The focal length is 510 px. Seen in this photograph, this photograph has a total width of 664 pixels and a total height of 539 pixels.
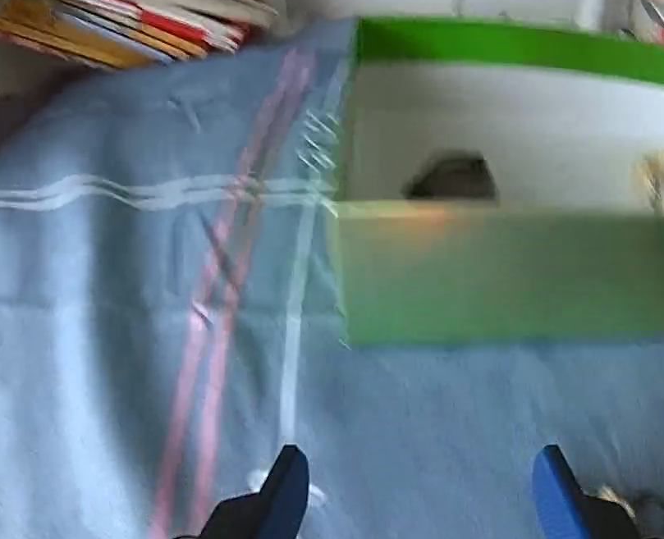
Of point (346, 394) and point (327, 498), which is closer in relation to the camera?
point (327, 498)

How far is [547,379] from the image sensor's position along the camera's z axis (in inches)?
7.41

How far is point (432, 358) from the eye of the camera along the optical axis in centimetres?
20.1

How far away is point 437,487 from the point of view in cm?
16.3

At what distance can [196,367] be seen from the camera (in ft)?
0.687

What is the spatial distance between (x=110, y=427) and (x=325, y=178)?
0.181 metres

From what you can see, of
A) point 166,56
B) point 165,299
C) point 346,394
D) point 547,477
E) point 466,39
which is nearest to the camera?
point 547,477

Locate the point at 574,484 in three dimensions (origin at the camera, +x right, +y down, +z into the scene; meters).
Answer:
(0.050, 0.044, 0.089)

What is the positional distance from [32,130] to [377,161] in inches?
13.63

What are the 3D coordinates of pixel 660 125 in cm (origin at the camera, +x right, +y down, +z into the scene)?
(24.2, -11.8, 31.5)

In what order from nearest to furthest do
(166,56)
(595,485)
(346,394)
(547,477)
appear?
1. (547,477)
2. (595,485)
3. (346,394)
4. (166,56)

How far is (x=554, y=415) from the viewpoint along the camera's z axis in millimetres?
177

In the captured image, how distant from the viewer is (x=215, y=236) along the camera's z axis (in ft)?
0.878

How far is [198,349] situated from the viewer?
0.709ft

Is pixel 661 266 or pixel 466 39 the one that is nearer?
pixel 661 266

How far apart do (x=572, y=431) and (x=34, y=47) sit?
1.858ft

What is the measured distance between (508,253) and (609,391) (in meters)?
0.079

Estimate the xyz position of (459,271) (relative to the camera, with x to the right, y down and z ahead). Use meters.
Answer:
(0.044, 0.001, 0.171)

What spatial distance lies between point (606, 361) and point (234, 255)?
18.4cm

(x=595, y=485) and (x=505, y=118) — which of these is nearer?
(x=595, y=485)

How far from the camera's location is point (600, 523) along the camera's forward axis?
0.074m

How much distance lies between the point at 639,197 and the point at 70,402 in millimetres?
327

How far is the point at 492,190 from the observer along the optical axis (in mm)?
238
